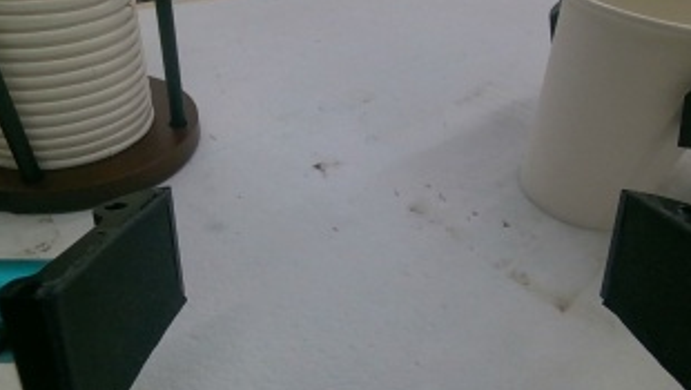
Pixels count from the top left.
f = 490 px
### What's the as-the-crow-flies distance from the cup @ column 625, row 94 to point column 337, row 12, in m? Reply in plain English.
About 0.290 metres.

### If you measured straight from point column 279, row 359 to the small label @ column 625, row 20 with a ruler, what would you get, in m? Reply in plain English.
I don't see a small label.

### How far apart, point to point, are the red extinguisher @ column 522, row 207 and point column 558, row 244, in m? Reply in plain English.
No red extinguisher in view, so I can't say.

